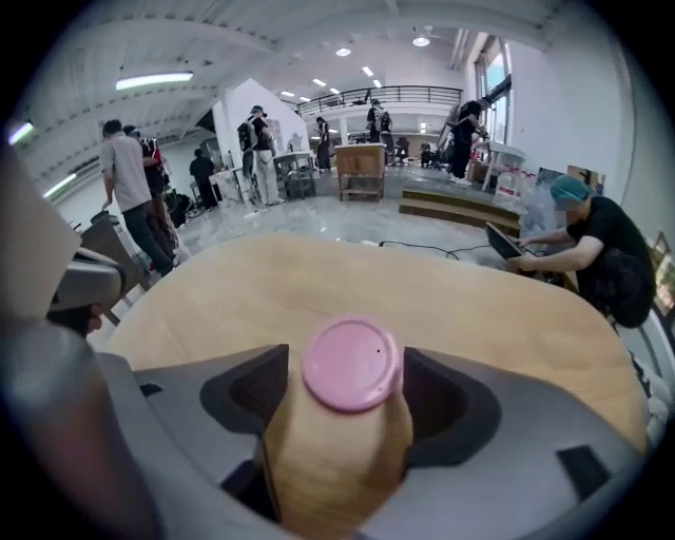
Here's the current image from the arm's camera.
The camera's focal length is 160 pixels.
Operator: Give a pixel on a pink disc, and its distance along the optical axis in centimetres. Answer "missing" if you can't see it.
Robot: [350, 364], 11 centimetres
